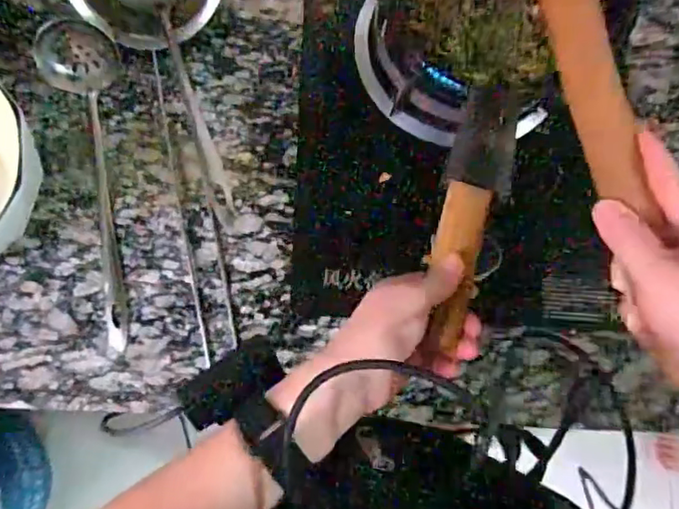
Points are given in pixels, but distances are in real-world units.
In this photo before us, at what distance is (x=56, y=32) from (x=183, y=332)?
32.5 centimetres

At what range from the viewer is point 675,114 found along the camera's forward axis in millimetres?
610

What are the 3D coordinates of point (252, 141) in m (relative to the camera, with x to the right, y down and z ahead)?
(-0.088, -0.111, 0.552)

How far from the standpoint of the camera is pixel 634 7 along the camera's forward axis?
0.60 metres

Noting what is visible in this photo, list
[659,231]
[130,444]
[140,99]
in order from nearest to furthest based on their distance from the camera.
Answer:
[659,231]
[130,444]
[140,99]

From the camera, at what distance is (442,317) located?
1.328 ft

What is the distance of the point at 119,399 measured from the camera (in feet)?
1.66

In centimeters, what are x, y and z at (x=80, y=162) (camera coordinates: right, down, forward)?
(-26.1, -9.1, 54.1)

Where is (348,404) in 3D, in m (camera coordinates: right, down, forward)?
(0.004, 0.095, 0.365)

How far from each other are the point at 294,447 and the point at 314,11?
1.431 ft

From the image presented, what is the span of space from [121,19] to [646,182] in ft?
1.59

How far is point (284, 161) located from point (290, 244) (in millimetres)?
82

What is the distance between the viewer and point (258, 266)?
1.759ft

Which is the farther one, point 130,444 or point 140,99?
point 140,99

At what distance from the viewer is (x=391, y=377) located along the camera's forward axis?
1.244ft

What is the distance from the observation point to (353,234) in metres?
0.54

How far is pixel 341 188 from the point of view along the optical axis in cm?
55.0

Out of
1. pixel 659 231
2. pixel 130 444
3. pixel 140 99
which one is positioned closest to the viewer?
pixel 659 231

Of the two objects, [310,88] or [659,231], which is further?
[310,88]

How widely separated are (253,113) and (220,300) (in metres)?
0.19

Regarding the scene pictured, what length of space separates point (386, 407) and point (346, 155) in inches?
10.39

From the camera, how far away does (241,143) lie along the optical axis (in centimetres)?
55.0
